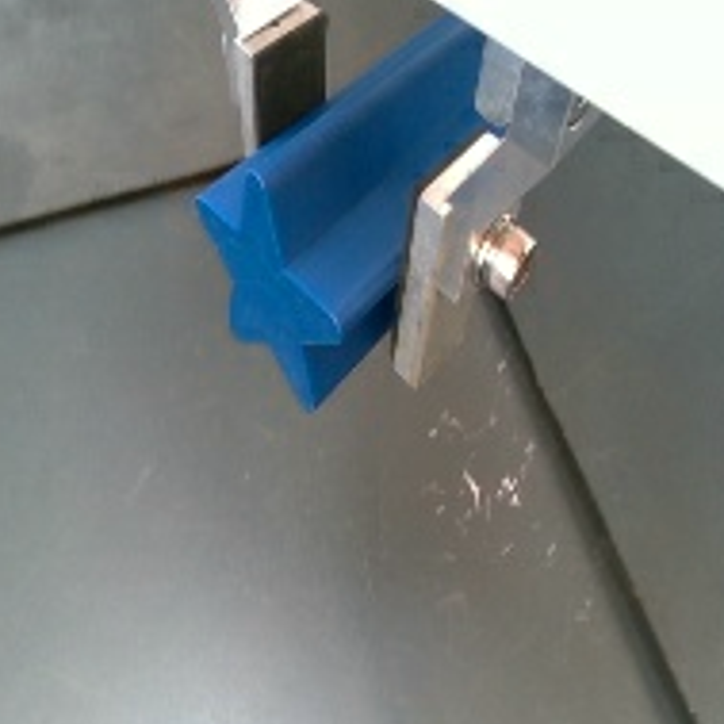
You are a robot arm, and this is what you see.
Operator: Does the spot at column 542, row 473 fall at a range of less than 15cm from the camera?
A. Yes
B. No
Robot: B
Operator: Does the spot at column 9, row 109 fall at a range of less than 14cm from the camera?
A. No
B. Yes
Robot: A
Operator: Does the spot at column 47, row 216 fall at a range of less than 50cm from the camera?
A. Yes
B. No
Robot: A
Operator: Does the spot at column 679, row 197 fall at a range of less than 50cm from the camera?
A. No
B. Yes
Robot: B
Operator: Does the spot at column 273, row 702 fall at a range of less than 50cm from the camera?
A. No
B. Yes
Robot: B
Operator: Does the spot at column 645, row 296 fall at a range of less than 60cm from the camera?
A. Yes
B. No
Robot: A
